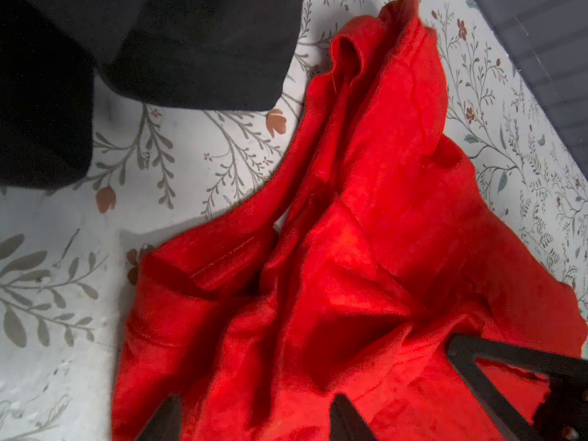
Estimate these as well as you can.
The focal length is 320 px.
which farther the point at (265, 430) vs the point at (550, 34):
the point at (550, 34)
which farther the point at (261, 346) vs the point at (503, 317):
the point at (503, 317)
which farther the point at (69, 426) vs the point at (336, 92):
the point at (336, 92)
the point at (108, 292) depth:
12.8 cm
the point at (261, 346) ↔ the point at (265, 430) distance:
3.2 cm
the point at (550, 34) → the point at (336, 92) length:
37.2 cm
